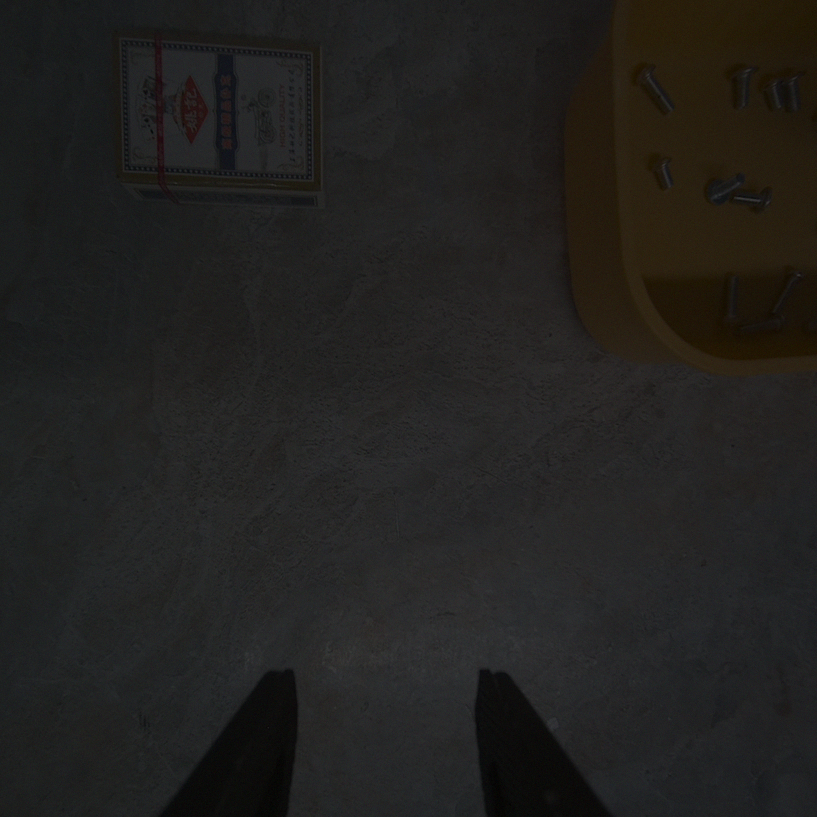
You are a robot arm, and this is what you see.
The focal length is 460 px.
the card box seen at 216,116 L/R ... left
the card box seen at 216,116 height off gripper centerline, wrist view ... up 11.1 centimetres
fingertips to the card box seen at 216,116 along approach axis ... 16.8 centimetres
